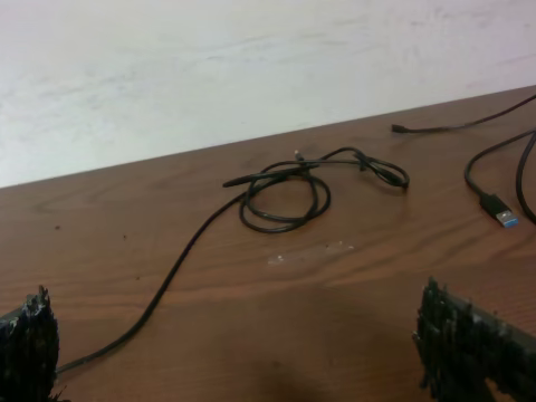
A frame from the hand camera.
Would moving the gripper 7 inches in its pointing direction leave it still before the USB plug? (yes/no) yes
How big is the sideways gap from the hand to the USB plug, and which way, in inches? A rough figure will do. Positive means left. -10
